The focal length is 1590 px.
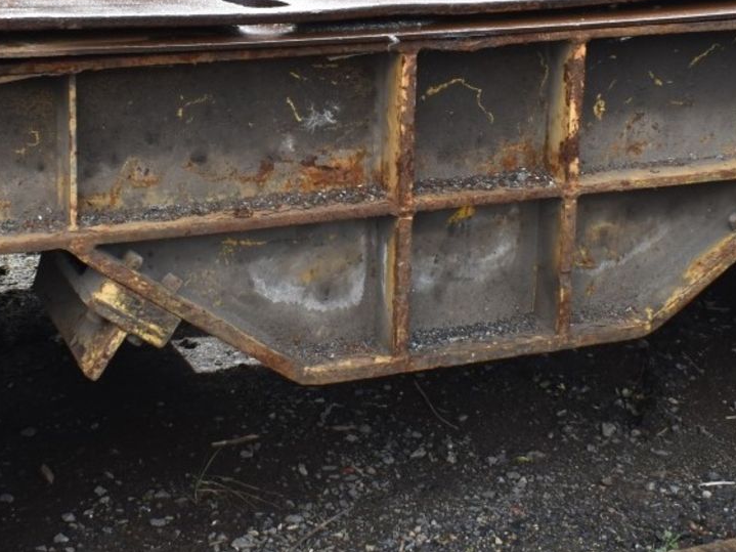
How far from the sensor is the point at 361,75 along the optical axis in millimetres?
3457

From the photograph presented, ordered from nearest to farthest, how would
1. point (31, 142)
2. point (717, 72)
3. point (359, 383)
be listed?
1. point (31, 142)
2. point (717, 72)
3. point (359, 383)

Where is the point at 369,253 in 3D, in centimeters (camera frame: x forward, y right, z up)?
(365, 0, 5)

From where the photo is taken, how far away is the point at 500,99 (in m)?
3.63

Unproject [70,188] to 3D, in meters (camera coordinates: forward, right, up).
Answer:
(3.24, -0.61, 0.18)

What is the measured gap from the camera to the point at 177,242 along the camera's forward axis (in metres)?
3.45

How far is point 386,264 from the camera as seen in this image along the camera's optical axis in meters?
3.63

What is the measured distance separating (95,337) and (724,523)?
1.64 meters

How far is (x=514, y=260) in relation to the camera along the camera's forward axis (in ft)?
12.5

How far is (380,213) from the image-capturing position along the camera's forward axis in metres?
3.51

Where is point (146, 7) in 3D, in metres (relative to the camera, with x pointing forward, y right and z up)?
(3.11, -0.44, 0.53)

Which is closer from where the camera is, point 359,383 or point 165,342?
point 165,342

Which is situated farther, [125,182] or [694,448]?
[694,448]

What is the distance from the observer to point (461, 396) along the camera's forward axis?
465 centimetres

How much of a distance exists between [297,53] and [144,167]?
42 centimetres

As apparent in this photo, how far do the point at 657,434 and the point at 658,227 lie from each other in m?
0.78

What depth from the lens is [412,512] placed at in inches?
157

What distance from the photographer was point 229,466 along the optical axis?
4.21 m

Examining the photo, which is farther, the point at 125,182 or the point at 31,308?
the point at 31,308

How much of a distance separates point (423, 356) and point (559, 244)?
0.41 m

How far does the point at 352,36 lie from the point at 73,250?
2.38ft

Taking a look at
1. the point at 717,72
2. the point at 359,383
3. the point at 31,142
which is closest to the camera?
the point at 31,142

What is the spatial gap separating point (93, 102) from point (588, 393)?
201 centimetres
